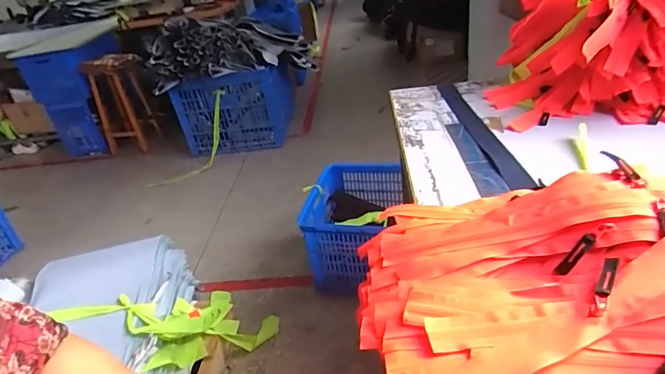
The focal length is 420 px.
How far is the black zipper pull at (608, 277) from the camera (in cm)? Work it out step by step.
Endpoints: (612, 258), (601, 297)
Real span ≈ 3.5 cm
Span in pixels = √((612 - 601)² + (297 - 258)²) = 41 px
Distance = focal length · real span / span in pixels = 420 · 3.5 / 41 = 35.9 cm
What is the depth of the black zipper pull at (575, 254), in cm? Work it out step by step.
Endpoints: (594, 233), (556, 275)
Real span ≈ 5.3 cm
Span in pixels = √((594 - 556)² + (275 - 233)²) = 57 px
Distance = focal length · real span / span in pixels = 420 · 5.3 / 57 = 39.1 cm
